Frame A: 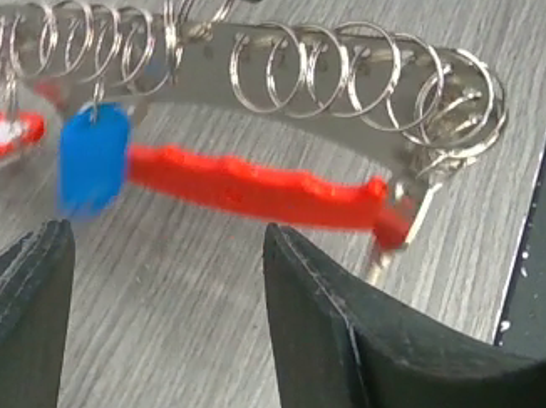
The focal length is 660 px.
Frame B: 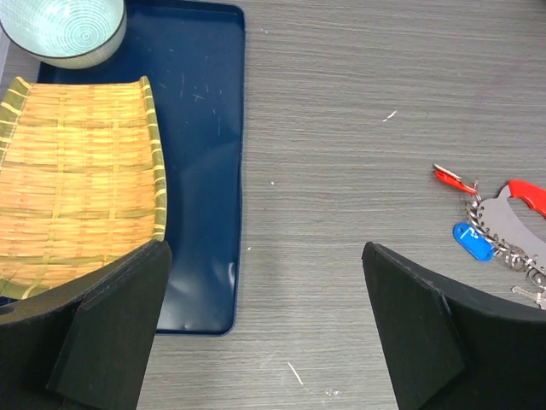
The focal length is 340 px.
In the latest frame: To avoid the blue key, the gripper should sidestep left.
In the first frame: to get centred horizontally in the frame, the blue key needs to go right.
